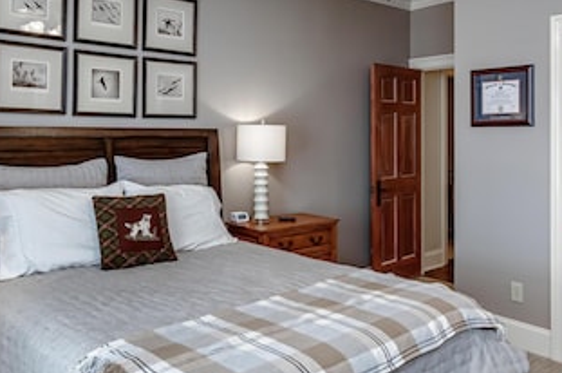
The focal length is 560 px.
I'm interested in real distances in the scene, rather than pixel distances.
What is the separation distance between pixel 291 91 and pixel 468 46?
1399mm

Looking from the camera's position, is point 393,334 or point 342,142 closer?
point 393,334

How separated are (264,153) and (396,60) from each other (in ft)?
6.75

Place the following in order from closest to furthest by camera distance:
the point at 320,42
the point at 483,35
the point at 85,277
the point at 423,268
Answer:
the point at 85,277 → the point at 483,35 → the point at 320,42 → the point at 423,268

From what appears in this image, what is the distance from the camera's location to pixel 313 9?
15.0 feet

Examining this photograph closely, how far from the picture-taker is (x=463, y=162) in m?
3.96

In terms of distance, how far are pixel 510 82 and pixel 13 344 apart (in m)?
3.17

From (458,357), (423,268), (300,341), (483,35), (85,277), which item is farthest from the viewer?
(423,268)

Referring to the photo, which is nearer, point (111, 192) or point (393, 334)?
point (393, 334)

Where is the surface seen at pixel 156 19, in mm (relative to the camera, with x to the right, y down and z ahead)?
(-821, -1111, 3661)

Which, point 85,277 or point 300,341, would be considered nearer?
point 300,341

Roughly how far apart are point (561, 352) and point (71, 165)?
3171 millimetres

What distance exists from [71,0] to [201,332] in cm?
237

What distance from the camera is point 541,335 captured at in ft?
11.9

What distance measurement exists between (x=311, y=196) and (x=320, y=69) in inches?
42.0

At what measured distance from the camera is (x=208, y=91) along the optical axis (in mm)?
3984

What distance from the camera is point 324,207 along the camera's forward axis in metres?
4.73

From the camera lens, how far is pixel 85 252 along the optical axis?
9.15 feet

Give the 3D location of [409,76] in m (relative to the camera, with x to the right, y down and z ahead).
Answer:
(1.19, -1.02, 5.07)

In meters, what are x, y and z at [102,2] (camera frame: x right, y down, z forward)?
(-1.10, -1.14, 3.41)

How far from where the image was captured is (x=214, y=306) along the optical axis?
6.95ft

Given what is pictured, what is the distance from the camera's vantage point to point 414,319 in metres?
1.94

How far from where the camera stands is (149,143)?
3.62 metres
